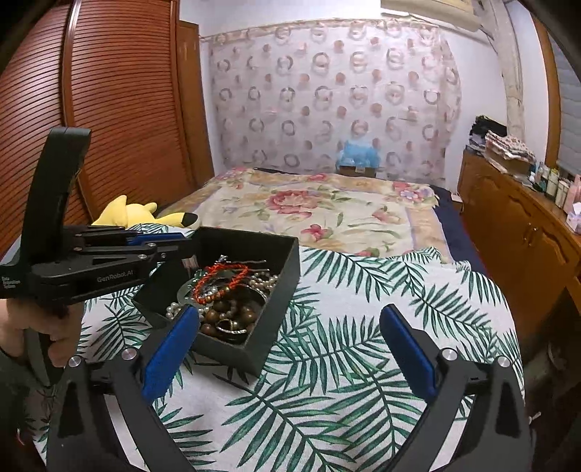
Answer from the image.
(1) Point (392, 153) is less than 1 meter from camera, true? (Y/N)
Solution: N
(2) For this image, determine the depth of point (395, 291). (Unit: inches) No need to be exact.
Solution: 9 inches
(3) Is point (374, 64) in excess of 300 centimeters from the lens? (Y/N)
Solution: N
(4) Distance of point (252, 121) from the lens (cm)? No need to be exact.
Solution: 189 centimeters
